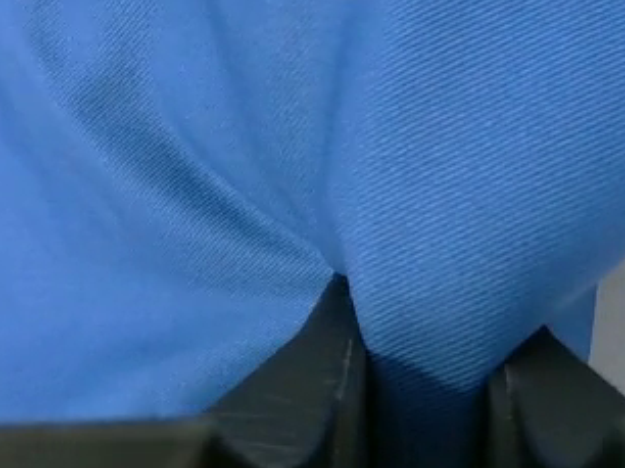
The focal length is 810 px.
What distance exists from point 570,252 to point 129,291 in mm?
108

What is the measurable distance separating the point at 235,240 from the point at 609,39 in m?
0.084

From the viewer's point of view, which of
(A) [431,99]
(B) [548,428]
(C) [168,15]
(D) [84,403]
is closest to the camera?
(B) [548,428]

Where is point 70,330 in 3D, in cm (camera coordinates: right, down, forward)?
(-5.2, 2.0, 18.6)

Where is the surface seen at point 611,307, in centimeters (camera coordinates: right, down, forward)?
(6.3, 1.6, 16.4)

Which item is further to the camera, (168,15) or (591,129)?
(168,15)

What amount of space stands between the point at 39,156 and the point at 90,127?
0.026 m

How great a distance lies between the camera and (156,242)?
16.6 centimetres

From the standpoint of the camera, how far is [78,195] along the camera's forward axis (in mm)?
180

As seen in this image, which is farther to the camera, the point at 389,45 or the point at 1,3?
the point at 1,3

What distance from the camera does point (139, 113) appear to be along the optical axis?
16.1 cm

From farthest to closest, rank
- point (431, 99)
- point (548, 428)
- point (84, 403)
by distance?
point (84, 403)
point (431, 99)
point (548, 428)

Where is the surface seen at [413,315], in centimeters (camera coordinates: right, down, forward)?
(1.2, 0.9, 9.4)

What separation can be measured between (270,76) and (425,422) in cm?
5.8

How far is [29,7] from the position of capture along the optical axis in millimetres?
179

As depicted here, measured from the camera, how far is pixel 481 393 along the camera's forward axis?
8.6cm

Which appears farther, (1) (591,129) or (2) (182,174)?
(2) (182,174)

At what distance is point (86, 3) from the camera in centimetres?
16.7

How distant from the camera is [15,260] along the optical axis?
0.199 meters

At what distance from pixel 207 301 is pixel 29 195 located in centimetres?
6.0

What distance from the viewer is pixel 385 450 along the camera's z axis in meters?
0.089

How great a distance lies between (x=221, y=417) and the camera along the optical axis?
0.082 m

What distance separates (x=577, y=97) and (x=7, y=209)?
0.151m
